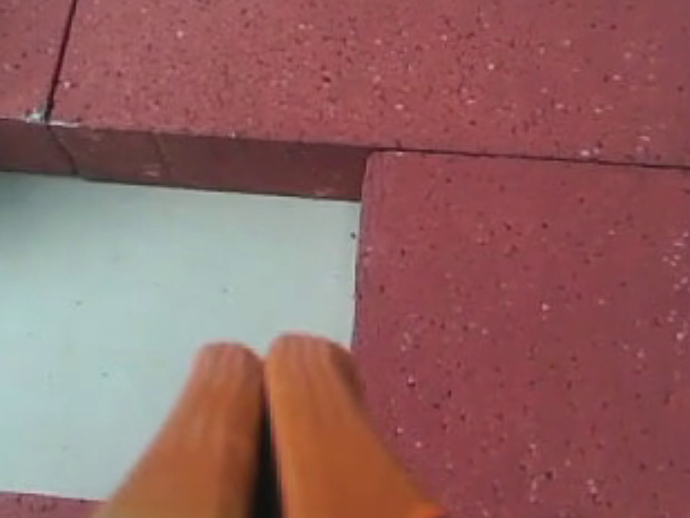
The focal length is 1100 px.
what is distance between the surface at column 579, row 264 and the surface at column 619, row 445
5.4cm
What depth does the camera see the surface at column 619, row 445 at?
32.9cm
I want to know how far the surface at column 579, row 264 is from the camera.
34.7cm
